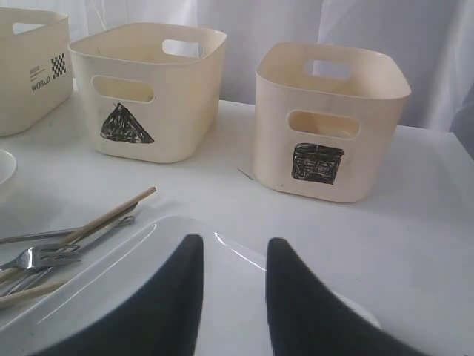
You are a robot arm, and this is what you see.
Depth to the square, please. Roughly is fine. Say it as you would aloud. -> forty centimetres
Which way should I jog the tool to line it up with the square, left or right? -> right
